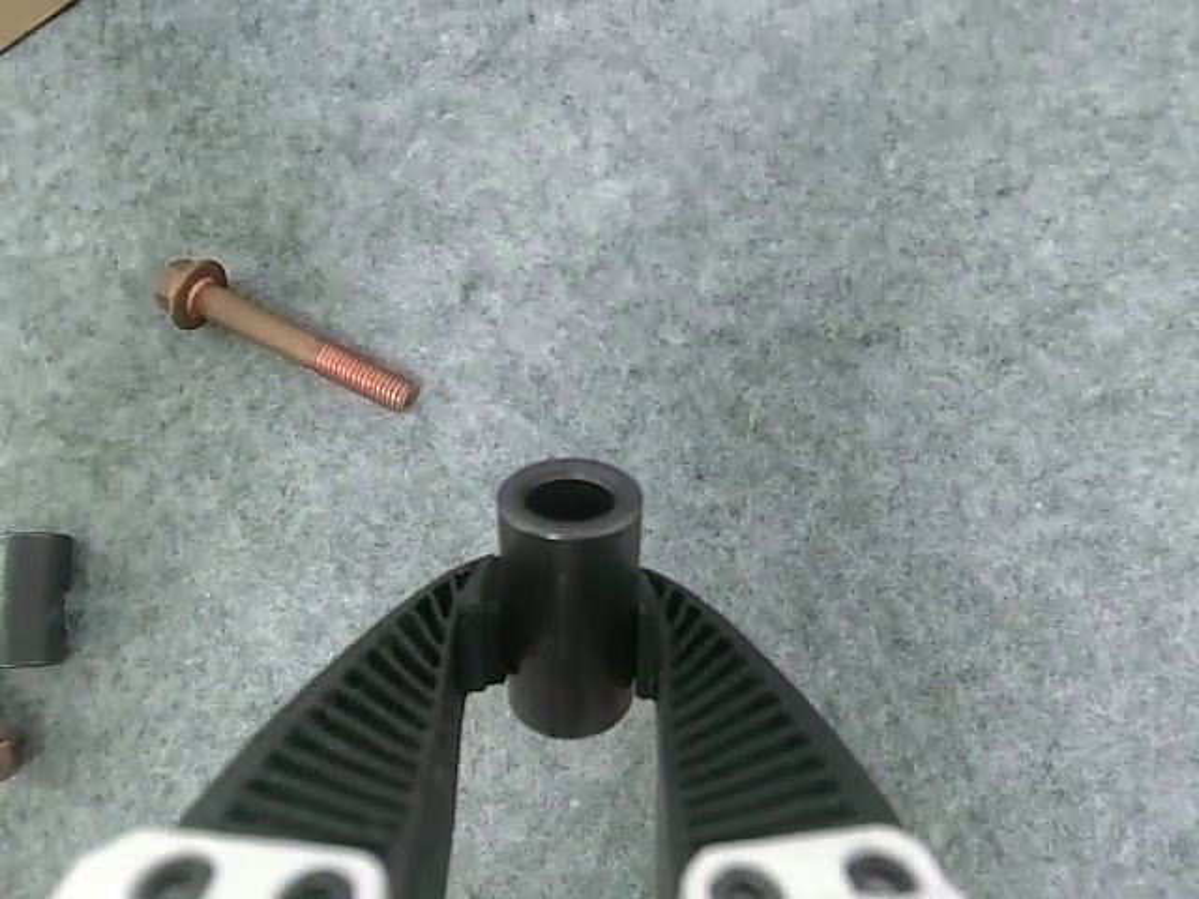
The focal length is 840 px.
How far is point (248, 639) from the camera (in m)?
0.225
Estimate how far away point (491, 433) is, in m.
0.230
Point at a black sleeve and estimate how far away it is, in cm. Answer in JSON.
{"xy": [568, 564], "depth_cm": 11.1}
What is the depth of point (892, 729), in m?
0.209
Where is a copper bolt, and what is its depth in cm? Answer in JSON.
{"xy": [281, 339], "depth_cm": 22.9}
